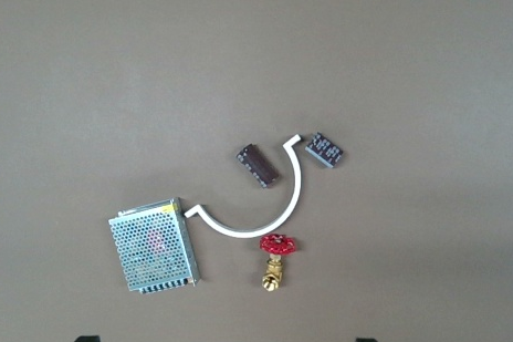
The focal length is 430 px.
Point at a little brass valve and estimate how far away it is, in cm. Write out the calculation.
Position in the image: (279, 245)
Edges: (278, 235), (278, 287)
Size in pixels = 287 - 235 = 52 px
Actual size ~ 7.4 cm
Depth = focal length * actual size / size in pixels = 430 * 7.4 / 52 = 61.2 cm
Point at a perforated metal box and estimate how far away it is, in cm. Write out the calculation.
Position in the image: (152, 238)
Edges: (142, 206), (165, 289)
Size in pixels = sqrt((165 - 142)**2 + (289 - 206)**2) = 86 px
Actual size ~ 12.6 cm
Depth = focal length * actual size / size in pixels = 430 * 12.6 / 86 = 63.0 cm
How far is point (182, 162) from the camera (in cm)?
63.1
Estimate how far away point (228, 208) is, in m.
0.634
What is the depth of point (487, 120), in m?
0.585
